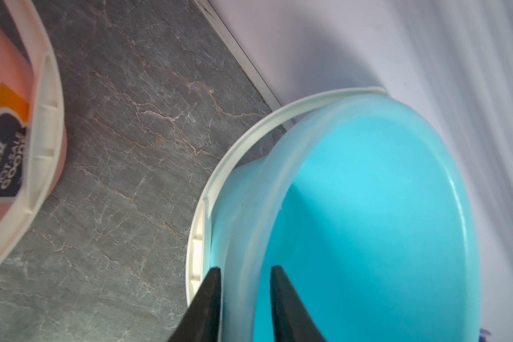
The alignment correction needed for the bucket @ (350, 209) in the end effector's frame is 10cm to the right and 3cm down.
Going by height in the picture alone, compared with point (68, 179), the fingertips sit lower.
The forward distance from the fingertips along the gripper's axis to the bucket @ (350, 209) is 8cm.
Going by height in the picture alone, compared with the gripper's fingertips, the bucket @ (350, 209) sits higher.
